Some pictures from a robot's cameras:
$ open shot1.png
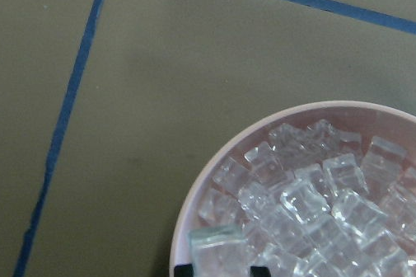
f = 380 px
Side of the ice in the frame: right.
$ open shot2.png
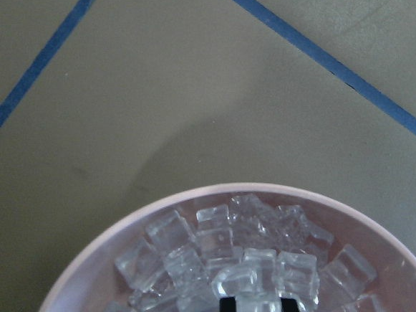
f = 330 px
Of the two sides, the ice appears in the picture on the left.
